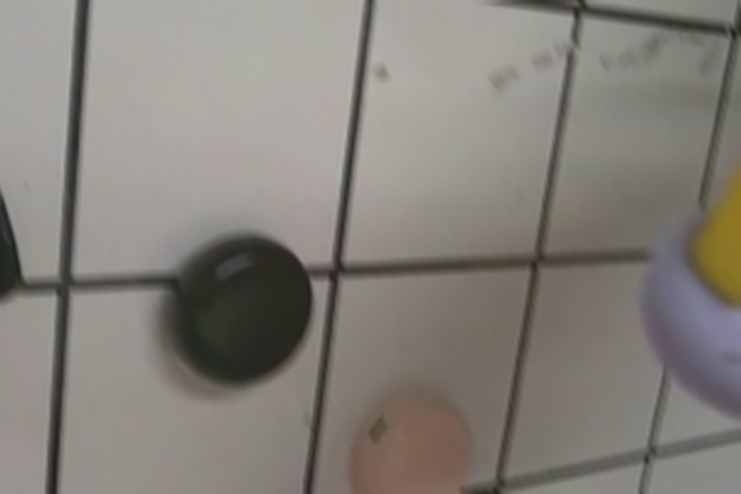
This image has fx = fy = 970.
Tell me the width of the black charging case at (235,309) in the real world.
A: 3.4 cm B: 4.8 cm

B

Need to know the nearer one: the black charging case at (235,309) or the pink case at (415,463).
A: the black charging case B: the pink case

A

